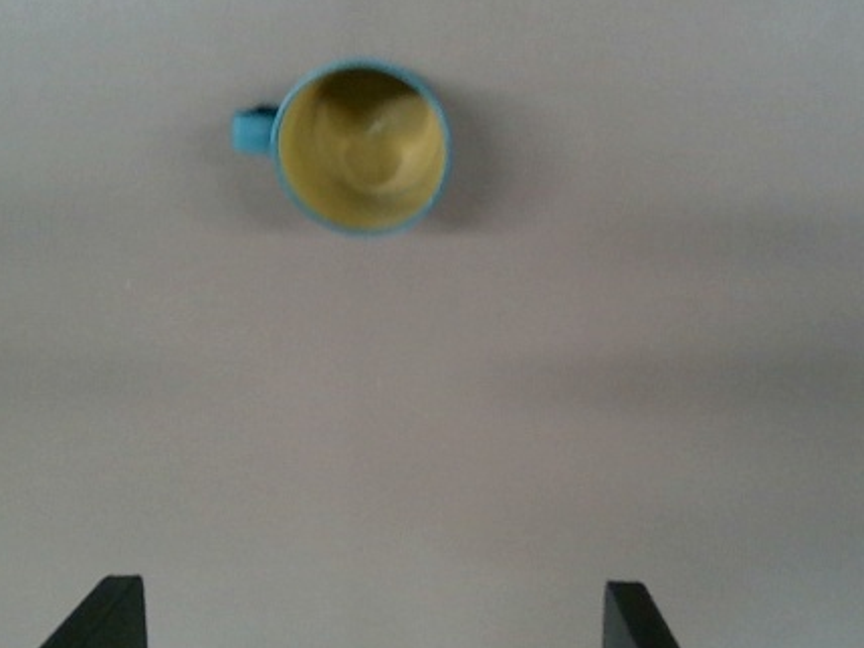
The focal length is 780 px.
Can you see if the handle is left of the fingertips?
1: Yes
2: No
1
gripper-frame offset to the cup?
1: right 3.0 cm, then down 13.0 cm, then forward 31.1 cm
2: right 3.0 cm, then up 13.0 cm, then forward 31.1 cm
3: left 3.0 cm, then down 13.0 cm, then forward 31.1 cm
4: left 3.0 cm, then up 13.0 cm, then forward 31.1 cm
4
What is the forward (approach-axis) distance from the jaw tips to the handle?
1: 22.9 cm
2: 15.0 cm
1
